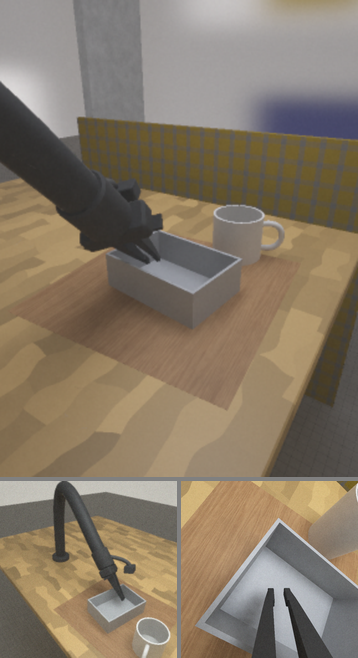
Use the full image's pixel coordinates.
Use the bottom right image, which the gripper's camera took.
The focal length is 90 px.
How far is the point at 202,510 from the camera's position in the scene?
12.6 cm

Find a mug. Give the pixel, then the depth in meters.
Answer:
(346, 523), 0.123 meters

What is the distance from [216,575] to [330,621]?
0.616ft

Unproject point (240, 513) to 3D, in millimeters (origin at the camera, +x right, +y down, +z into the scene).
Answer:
(-46, -86, 144)

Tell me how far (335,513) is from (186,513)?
20.3 cm

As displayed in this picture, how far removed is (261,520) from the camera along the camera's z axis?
15.5 centimetres

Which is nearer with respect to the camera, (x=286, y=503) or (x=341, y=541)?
(x=341, y=541)

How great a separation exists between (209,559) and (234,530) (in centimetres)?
5.6

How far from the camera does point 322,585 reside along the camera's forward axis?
14.8cm

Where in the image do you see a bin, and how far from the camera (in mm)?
(313, 590), 152 mm

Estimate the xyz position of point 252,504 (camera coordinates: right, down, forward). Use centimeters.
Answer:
(-2.9, -10.9, 15.7)

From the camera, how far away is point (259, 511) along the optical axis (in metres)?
0.157

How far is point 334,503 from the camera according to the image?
242mm

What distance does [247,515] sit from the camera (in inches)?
5.84

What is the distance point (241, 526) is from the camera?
14.0cm

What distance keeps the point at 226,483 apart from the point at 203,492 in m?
0.040

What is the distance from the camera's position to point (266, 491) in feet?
0.572

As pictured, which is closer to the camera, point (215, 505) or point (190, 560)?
point (190, 560)
